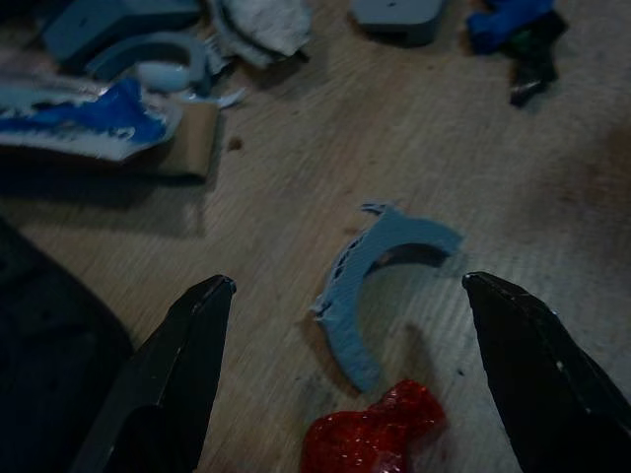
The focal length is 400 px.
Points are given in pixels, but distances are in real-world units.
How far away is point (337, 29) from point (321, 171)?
0.087 meters

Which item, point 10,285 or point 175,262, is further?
point 175,262

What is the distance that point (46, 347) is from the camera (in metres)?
0.125

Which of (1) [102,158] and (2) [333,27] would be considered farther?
(2) [333,27]

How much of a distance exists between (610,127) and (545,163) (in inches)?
1.36

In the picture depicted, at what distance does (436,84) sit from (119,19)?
15.7 cm

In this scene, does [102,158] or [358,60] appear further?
[358,60]

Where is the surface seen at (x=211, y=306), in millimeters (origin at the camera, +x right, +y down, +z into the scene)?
(-25, 16, 91)

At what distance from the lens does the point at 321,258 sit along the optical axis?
0.532ft

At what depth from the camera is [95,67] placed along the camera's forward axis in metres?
0.201

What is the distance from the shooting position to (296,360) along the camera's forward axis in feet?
0.484

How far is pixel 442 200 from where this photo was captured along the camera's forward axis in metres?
0.168

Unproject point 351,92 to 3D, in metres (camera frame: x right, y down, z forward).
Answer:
(0.015, -0.069, 0.194)

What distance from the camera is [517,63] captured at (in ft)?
0.614

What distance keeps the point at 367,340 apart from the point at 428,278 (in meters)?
0.034

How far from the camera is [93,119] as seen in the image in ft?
0.571

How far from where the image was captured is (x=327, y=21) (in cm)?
21.3

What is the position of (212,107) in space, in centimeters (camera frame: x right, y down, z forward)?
(-5.1, -6.0, 19.0)

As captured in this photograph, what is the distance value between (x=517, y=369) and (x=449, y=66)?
0.519 ft

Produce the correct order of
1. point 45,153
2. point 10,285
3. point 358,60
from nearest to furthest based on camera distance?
point 10,285, point 45,153, point 358,60

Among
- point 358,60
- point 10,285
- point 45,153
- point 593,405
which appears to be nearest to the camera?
point 593,405

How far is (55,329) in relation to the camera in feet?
0.422

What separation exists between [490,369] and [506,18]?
6.58 inches
